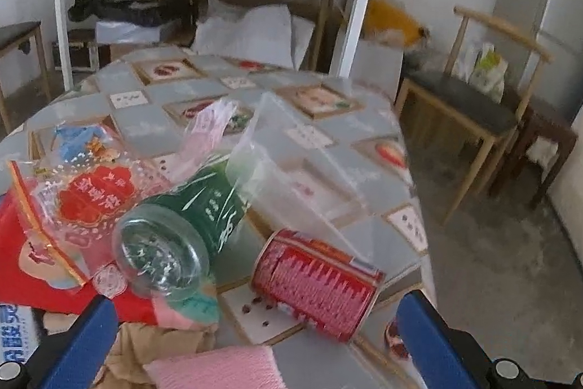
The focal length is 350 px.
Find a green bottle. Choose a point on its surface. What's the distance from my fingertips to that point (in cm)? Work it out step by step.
Where the fingertips would meet: pixel (257, 298), depth ≈ 12.9 cm
Green bottle: pixel (169, 240), depth ≈ 21.2 cm
Forward = object depth - fingertip depth = 21.2 - 12.9 = 8.3 cm
Right of the fingertips ≈ -5.4 cm
Down from the fingertips ≈ -1.3 cm
Straight-line distance = sqrt(forward^2 + right^2 + down^2) = sqrt(8.3^2 + (-5.4)^2 + (-1.3)^2) = 10.0 cm
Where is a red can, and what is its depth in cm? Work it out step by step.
Position in the image: (313, 281)
Edge pixels: (296, 319), (333, 247)
Span in the image = sqrt((333 - 296)^2 + (319 - 247)^2) = 81 px
Physical span ≈ 6.0 cm
Distance = focal length * physical span / span in the image = 350 * 6.0 / 81 = 25.9 cm
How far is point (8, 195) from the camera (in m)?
0.271
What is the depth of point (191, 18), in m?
1.352
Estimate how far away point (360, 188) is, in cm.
41.8
